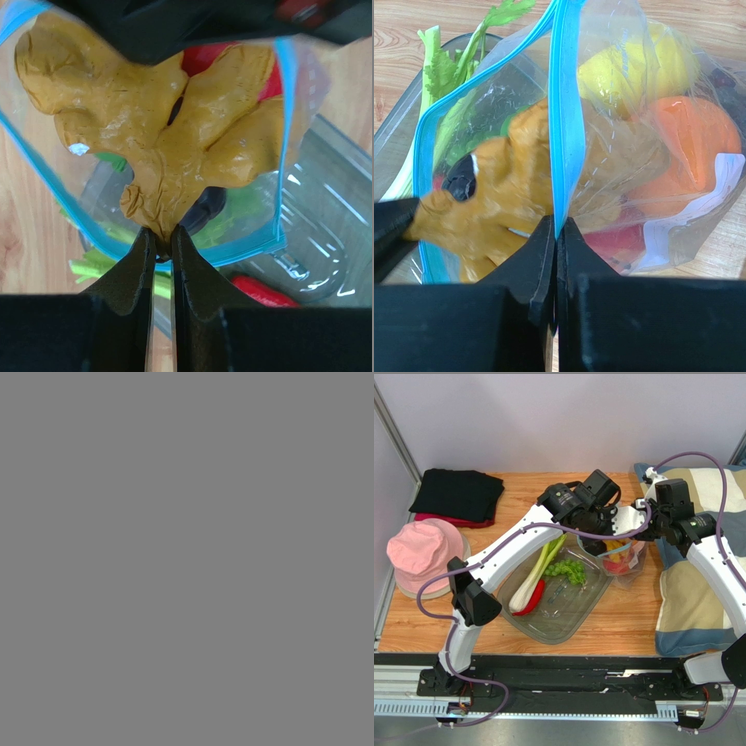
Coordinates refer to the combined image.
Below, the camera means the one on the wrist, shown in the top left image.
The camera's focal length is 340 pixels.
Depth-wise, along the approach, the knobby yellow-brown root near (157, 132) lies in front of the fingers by 1.5 centimeters.
